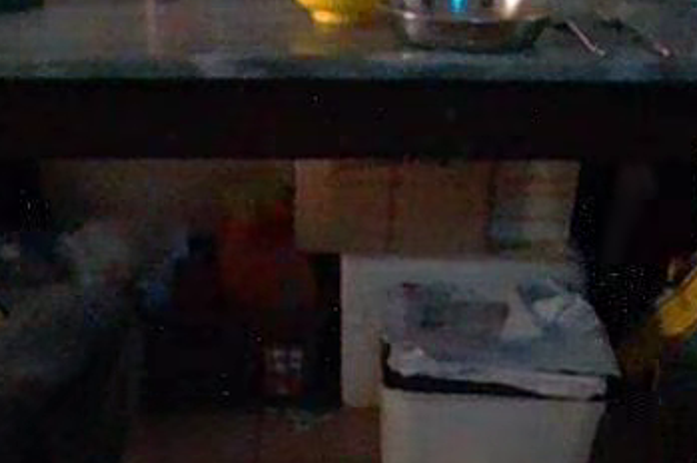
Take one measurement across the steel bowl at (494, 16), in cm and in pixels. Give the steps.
Physical span ≈ 12.6 cm
Edge pixels: (392, 16), (550, 16)
Span in pixels = 550 − 392 = 158 px
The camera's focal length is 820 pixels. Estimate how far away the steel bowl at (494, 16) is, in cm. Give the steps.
Distance from the camera = focal length × physical span ÷ span in pixels = 820 × 12.6 ÷ 158 = 65.4 cm
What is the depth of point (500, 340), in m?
1.080
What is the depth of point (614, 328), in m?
1.255
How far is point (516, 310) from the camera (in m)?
1.133
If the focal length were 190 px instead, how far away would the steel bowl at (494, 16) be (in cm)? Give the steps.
Distance from the camera = focal length × physical span ÷ span in pixels = 190 × 12.6 ÷ 158 = 15.2 cm
